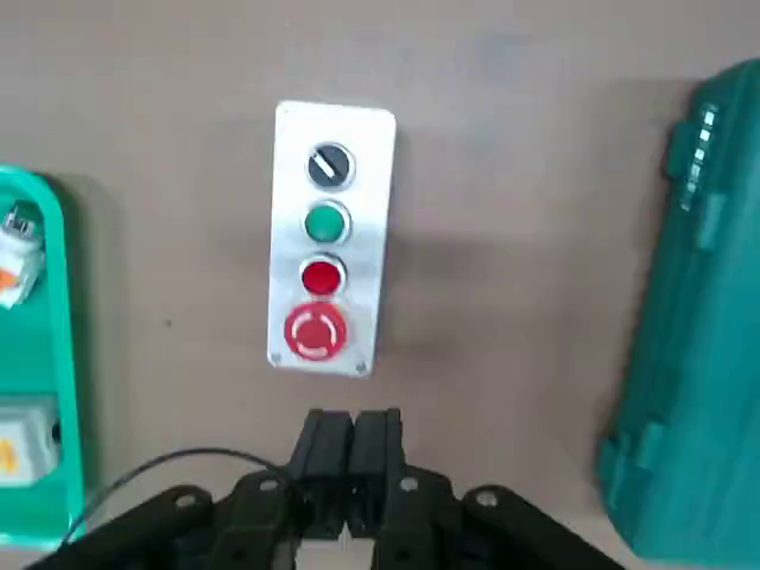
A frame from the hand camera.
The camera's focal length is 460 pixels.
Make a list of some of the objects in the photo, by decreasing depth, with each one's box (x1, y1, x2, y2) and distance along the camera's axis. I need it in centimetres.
green plastic tray: [0, 165, 84, 547], 38.4 cm
white electrical component: [0, 397, 61, 487], 36.1 cm
white electrical component: [0, 207, 44, 309], 34.2 cm
teal plastic case: [597, 61, 760, 568], 30.6 cm
white electrical component: [267, 101, 397, 376], 26.1 cm

